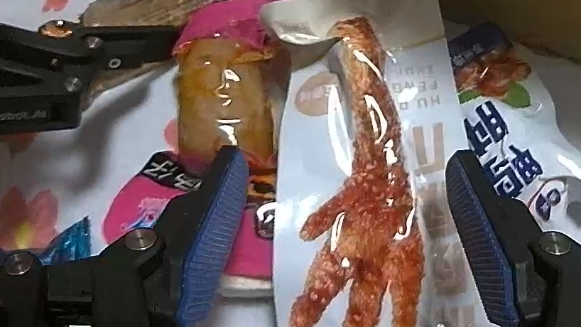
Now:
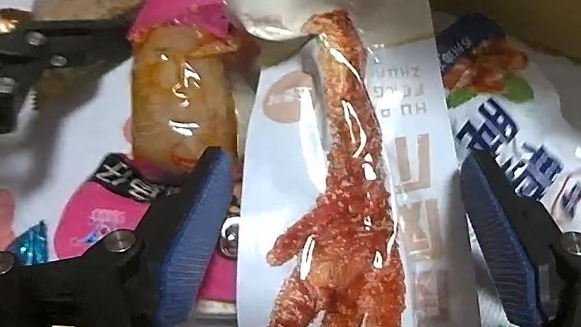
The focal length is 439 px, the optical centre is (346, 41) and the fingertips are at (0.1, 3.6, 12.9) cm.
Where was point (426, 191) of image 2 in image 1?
[441, 173]
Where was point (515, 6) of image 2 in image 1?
[521, 13]
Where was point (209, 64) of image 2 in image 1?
[247, 69]
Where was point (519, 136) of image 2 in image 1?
[508, 137]
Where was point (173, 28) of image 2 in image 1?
[214, 40]
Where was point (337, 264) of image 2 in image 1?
[363, 237]
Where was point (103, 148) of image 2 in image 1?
[149, 148]
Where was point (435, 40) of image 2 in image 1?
[447, 44]
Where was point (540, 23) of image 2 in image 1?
[543, 30]
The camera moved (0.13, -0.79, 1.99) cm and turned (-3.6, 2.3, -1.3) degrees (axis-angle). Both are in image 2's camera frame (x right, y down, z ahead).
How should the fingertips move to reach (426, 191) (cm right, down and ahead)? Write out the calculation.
Same point in image 1: (441, 173)
Lens distortion: small
With the camera's turn undone = (441, 173) rotated by (3.6, -2.3, 1.3) degrees = (419, 144)
Shift in y = 144 - 191 = -47 px
Pixels from centre = 144 - 41 = 103 px
Depth = (focal length × move down - pixels from centre × move ahead) / shift = (439 × (-0.79) - 103 × 1.99) / (-47) = (-346.81 - 204.97) / (-47) = -551.78 / (-47) = 11.7 cm
Right of the camera ≈ 2.3 cm
Down from the camera ≈ 4.2 cm
Offset = (right, down, depth) - fingertips = (2.3, 4.2, 11.7) - (0.1, 3.6, 12.9) = (2.2, 0.6, -1.2) cm
Between the fingers? maybe
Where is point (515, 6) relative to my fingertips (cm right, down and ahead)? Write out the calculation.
Same point in image 1: (521, 13)
Lens distortion: too large to triangulate
Depth by eye ≈ 15.3 cm
Right of the camera ≈ 6.2 cm
Down from the camera ≈ -1.3 cm
Offset = (right, down, depth) - fingertips = (6.2, -1.3, 15.3) - (0.1, 3.6, 12.9) = (6.1, -4.9, 2.4) cm
Between the fingers? no
